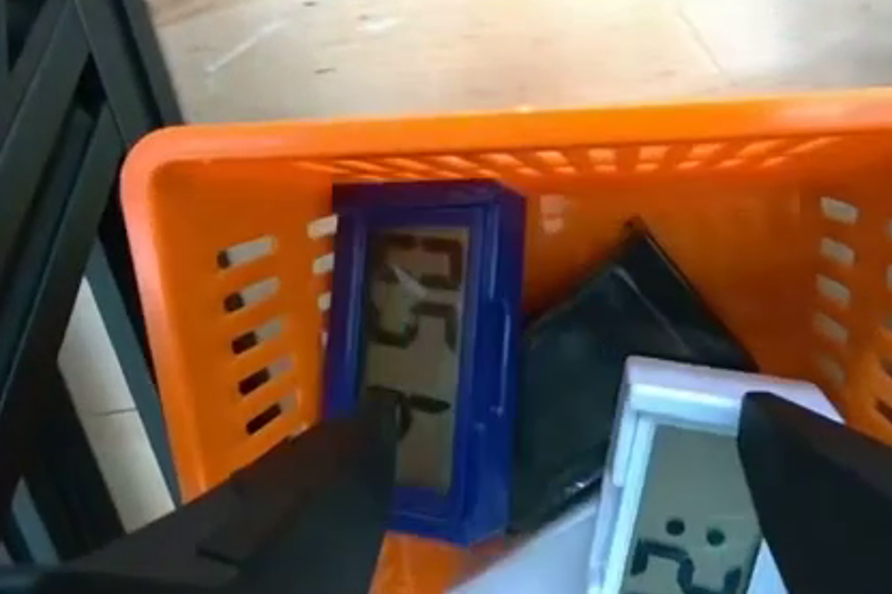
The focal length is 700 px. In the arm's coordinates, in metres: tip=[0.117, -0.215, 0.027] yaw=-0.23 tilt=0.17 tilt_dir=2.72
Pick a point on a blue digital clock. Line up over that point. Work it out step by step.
Blue digital clock: pixel (429, 234)
Spot straight below the gripper: (586, 351)
Gap right in the image ≈ -0.028 m
Gap up in the image ≈ 0.023 m
Image right, in the arm's axes = (cos(yaw), sin(yaw)) = (cos(-0.23), sin(-0.23)) = (0.974, -0.228)
Image up, in the arm's axes = (-sin(yaw), cos(yaw)) = (0.228, 0.974)
Move = gap right * image right + gap up * image up = -0.028 * (0.974, -0.228) + 0.023 * (0.228, 0.974) = (-0.022, 0.029) m
Target = tip + move = (0.117, -0.215) + (-0.022, 0.029) = (0.095, -0.186) m
Length of the move = sqrt((-0.022)^2 + 0.029^2) = 0.036 m
Lined up already (within 0.02 m)? 0.036 >= 0.02, so no
